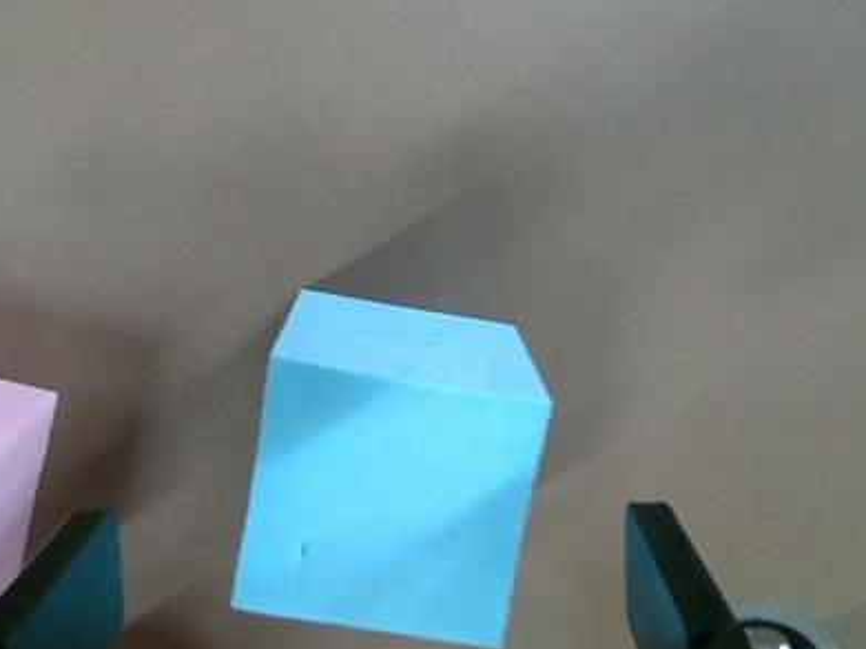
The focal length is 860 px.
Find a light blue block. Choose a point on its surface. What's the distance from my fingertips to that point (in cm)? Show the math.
Where the fingertips would meet: pixel (373, 521), depth ≈ 16.4 cm
Light blue block: pixel (404, 415), depth ≈ 17.1 cm
Ahead = object depth - fingertip depth = 17.1 - 16.4 = 0.7 cm
Right of the fingertips ≈ 0.6 cm
Down from the fingertips ≈ -1.9 cm
Distance = √(ahead² + right² + down²) = √(0.7² + 0.6² + (-1.9)²) = 2.1 cm
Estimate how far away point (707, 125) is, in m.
0.23
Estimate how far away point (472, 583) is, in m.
0.17
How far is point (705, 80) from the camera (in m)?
0.23
